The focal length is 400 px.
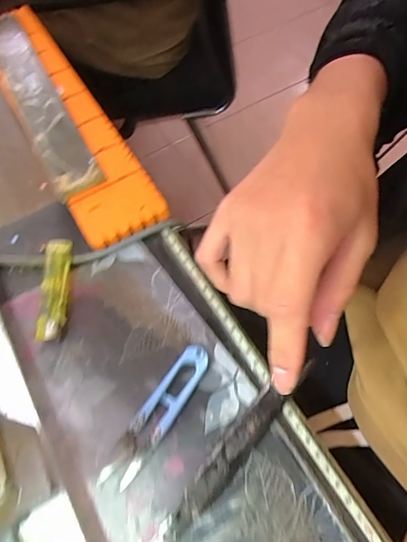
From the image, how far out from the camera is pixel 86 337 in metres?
0.297

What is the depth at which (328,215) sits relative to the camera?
7.67 inches

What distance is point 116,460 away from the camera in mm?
253

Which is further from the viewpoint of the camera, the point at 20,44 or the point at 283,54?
the point at 283,54

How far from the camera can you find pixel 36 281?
0.318 m

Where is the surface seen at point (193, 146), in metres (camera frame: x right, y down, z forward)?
(-0.033, -0.401, 1.327)

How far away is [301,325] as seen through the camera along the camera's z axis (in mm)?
187

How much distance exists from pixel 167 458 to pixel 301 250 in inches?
6.33

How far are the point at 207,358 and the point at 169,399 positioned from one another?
3.8cm

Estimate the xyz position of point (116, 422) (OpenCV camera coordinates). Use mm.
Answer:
(-58, 101, 264)

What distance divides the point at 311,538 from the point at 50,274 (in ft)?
0.830

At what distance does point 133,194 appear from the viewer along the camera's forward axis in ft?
1.118

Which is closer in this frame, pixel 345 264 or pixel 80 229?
pixel 345 264

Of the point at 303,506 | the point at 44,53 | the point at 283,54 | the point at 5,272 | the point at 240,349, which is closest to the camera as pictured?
the point at 303,506

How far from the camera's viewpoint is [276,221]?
0.662 feet

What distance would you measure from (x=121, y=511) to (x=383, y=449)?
242 millimetres

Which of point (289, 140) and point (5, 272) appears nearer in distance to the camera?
point (289, 140)

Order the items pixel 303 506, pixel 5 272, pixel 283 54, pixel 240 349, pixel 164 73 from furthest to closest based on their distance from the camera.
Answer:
1. pixel 283 54
2. pixel 164 73
3. pixel 5 272
4. pixel 240 349
5. pixel 303 506

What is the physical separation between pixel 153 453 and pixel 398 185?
9.62 inches

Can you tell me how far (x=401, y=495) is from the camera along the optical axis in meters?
0.336

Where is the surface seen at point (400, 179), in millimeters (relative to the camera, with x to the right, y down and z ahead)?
(137, -64, 285)

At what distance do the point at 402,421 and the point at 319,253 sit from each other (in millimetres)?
240

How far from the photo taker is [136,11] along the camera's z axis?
2.024 ft
